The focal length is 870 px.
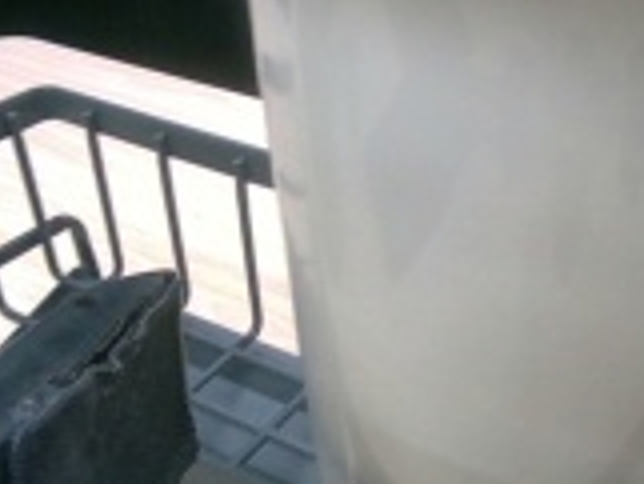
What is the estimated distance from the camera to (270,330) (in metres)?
0.333

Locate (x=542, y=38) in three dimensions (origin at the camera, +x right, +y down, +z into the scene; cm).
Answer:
(2.0, -1.8, 7.7)

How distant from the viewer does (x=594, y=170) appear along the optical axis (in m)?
0.082

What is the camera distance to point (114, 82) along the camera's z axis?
0.552m

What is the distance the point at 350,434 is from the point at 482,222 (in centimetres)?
4.6

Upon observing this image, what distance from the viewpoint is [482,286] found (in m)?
0.081

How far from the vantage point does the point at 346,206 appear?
0.278ft

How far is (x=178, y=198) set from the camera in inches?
16.59

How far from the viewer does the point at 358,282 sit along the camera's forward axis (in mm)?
103

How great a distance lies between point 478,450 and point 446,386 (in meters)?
0.010

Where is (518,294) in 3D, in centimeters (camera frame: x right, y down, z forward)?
(1.9, 0.5, 8.2)

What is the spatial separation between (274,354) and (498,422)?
0.603 feet

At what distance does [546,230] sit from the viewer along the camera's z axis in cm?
8.7

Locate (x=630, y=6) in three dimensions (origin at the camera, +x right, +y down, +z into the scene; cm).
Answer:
(2.7, -2.1, 7.3)

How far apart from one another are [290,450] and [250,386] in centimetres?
3.6

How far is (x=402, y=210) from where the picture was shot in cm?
8.0

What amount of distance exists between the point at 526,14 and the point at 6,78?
0.532m
